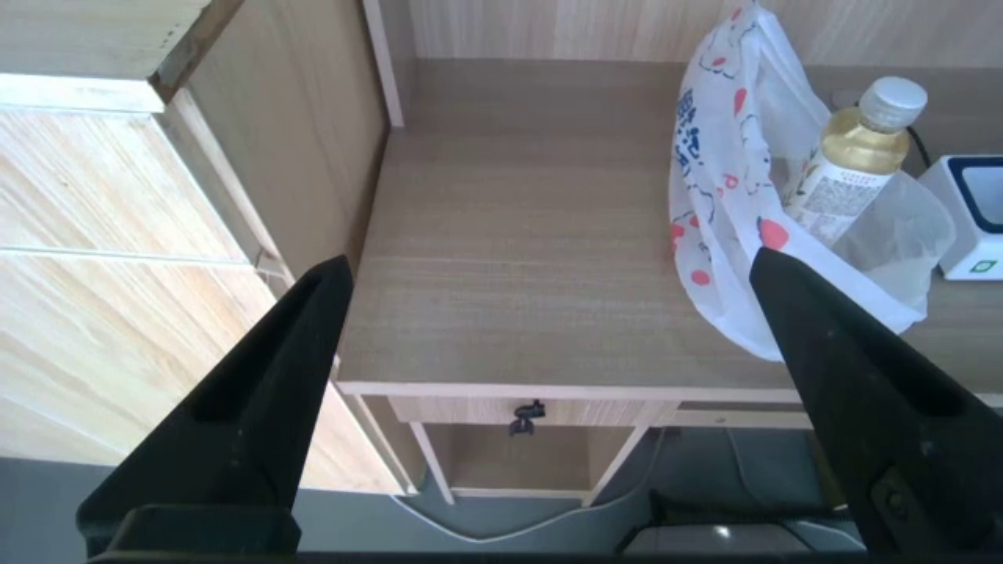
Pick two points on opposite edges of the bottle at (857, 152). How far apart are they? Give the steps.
Actual span ≈ 6.2 cm
Edges: (826, 126), (888, 179)
Apparent span = √((888 - 826)² + (179 - 126)²) = 82 px
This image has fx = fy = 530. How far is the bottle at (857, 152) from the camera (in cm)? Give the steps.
Distance from the camera = focal length · actual span / apparent span = 530 · 6.2 / 82 = 40.1 cm
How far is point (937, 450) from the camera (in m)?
0.07
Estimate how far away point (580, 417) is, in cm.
53.8
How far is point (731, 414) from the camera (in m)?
0.53
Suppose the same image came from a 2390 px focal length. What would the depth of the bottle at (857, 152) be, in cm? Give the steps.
Distance from the camera = focal length · actual span / apparent span = 2390 · 6.2 / 82 = 180.7 cm
